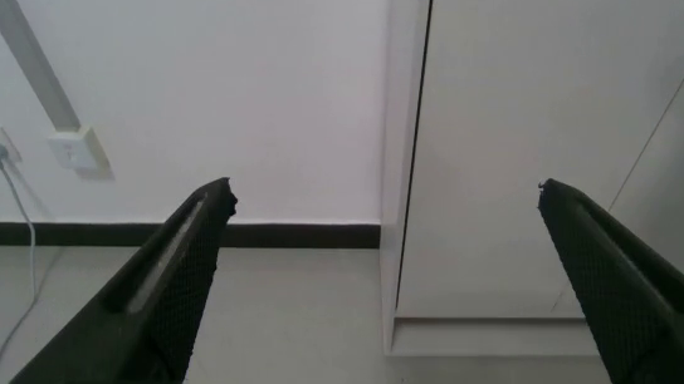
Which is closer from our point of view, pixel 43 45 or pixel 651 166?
pixel 651 166

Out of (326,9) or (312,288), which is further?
(312,288)

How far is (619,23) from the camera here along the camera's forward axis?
29.7 cm

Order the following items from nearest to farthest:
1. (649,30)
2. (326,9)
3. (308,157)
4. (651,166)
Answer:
(649,30) < (651,166) < (326,9) < (308,157)

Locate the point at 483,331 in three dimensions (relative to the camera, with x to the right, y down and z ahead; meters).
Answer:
(0.225, 0.225, 0.636)

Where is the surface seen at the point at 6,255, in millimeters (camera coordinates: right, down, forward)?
(-625, 119, 762)

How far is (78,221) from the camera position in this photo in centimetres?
73.8

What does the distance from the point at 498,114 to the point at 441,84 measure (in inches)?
2.33

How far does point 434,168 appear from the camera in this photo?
380 millimetres

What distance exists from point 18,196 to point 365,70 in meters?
0.628

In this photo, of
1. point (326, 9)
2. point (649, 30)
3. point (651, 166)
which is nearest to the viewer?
point (649, 30)

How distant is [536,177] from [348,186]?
346mm

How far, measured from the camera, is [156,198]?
70.5 cm

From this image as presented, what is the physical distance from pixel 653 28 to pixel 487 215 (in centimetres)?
20.7

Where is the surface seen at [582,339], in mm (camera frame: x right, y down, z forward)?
(384, 237, 627)

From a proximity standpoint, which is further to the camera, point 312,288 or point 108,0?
point 312,288

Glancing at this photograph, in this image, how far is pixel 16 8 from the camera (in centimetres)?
52.5

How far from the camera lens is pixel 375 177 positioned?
0.672 meters

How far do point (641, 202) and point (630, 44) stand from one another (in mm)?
174

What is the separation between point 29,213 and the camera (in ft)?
2.390

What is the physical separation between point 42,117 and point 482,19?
2.071 ft

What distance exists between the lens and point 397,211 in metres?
0.418

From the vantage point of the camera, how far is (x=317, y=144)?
0.633m
